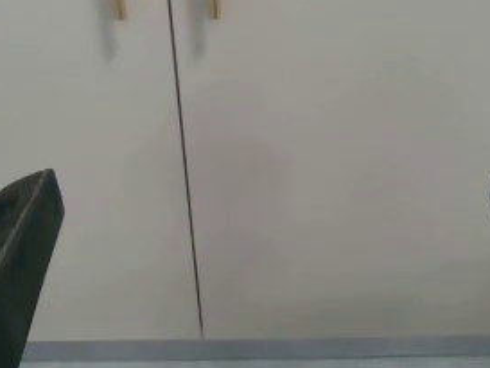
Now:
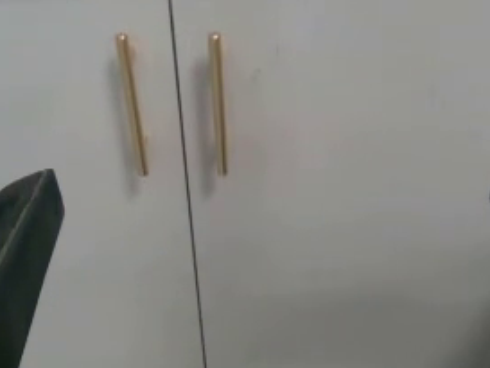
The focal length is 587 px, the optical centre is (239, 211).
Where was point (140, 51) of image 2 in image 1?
out of view
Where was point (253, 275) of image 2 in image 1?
[251, 163]
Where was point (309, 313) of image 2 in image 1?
[315, 214]
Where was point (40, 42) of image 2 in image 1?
out of view
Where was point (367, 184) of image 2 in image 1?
[382, 39]
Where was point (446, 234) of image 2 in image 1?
[472, 109]
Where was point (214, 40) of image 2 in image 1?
out of view
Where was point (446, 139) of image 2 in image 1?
out of view
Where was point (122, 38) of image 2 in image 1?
out of view
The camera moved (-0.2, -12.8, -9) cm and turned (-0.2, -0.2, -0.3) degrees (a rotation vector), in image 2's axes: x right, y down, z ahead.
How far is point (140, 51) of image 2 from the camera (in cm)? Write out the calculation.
Match in image 1: out of view, so can't triangulate
Depth ≈ 52.6 cm
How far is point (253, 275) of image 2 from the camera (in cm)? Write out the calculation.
Match in image 1: (251, 163)
Lens distortion: small
Without the rotation = (251, 163) rotated by (0.2, 0.2, 0.3) degrees = (253, 161)
Parallax in y = 161 - 275 = -114 px
Pixels from centre = 161 - 211 = -50 px
Depth = (focal length · move down - pixels from centre · move ahead) / parallax = (587 · (-12.8) - (-50) · (-9)) / (-114) = (-7513.6 - 450) / (-114) = -7963.6 / (-114) = 69.9 cm
